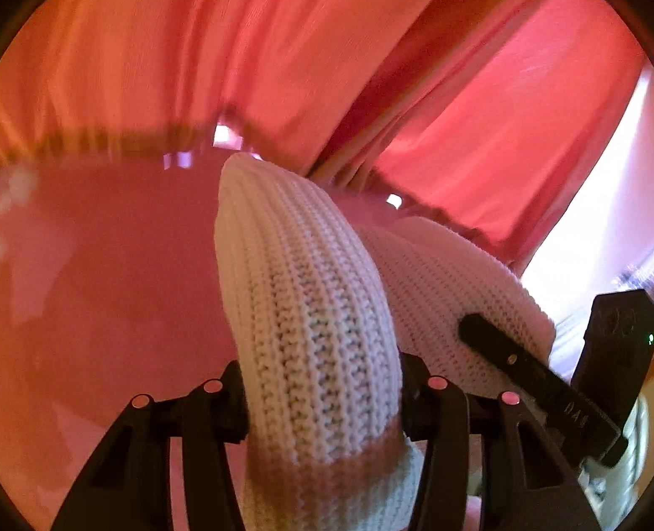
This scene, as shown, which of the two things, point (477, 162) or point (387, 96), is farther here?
point (477, 162)

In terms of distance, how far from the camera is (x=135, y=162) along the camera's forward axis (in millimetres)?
319

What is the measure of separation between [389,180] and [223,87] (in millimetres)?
435

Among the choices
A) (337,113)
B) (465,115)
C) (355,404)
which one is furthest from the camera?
(465,115)

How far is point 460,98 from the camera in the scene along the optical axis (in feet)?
1.331

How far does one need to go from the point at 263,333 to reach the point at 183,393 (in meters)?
0.214

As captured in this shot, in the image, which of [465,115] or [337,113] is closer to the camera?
[337,113]

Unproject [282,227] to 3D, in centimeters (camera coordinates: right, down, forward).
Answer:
(-1.7, -1.5, 9.8)

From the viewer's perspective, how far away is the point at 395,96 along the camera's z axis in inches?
14.40

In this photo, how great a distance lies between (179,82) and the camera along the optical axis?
0.859ft

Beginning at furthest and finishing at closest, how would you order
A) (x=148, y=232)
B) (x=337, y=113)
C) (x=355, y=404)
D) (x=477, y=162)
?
(x=477, y=162) → (x=337, y=113) → (x=148, y=232) → (x=355, y=404)

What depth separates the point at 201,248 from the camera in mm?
316

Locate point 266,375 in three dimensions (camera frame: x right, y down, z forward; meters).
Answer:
(-0.018, 0.033, 0.072)

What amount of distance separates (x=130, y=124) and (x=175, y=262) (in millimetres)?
244

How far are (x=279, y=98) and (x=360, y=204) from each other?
306 millimetres

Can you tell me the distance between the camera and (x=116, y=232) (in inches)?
10.01

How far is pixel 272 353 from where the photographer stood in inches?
2.91

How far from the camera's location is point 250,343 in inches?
3.07

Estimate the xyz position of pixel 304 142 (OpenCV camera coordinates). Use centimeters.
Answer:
(-3.9, -21.6, 41.6)

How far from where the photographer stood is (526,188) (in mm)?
550

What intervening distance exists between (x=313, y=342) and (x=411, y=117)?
0.487 meters

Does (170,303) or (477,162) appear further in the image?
(477,162)

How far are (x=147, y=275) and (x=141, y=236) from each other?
0.202 feet
